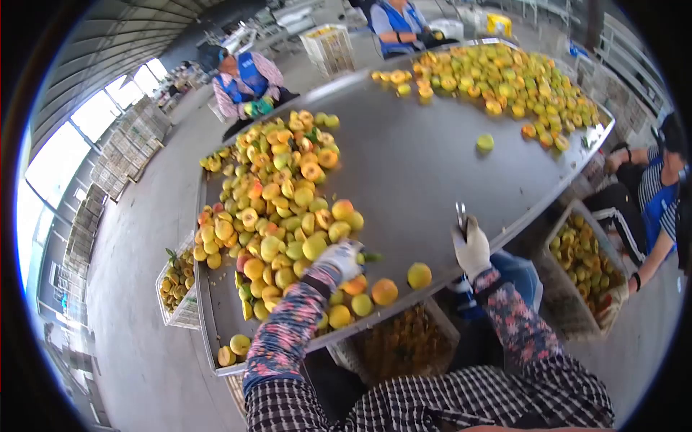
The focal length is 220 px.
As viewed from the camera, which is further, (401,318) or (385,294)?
(401,318)

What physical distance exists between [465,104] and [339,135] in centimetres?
59.7

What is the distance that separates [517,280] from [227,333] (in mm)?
1063

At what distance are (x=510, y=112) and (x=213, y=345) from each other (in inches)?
58.10

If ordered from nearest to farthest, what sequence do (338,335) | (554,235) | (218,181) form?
(338,335) < (554,235) < (218,181)

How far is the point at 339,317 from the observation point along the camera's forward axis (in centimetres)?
51.0

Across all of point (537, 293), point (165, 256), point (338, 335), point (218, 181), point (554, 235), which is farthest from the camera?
point (165, 256)

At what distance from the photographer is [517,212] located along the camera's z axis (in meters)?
0.535

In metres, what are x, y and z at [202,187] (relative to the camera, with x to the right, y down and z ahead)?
(-0.826, -0.179, 0.992)

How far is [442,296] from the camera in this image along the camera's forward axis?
0.922 m

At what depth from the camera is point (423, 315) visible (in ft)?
2.686

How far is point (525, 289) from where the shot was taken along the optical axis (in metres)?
0.610

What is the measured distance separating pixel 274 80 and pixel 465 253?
144.3 centimetres

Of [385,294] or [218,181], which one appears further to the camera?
[218,181]

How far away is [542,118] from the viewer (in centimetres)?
65.8

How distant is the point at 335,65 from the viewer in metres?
1.848

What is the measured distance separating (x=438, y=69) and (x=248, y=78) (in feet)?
3.785

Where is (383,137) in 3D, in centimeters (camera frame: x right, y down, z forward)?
(11.3, -33.4, 84.2)

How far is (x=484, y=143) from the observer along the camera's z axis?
0.663m

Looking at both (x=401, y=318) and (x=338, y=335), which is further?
(x=401, y=318)

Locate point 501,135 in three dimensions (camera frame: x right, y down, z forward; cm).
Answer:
(58.9, -34.3, 70.4)

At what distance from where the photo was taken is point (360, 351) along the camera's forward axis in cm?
78.8

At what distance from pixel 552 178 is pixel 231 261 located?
3.969ft
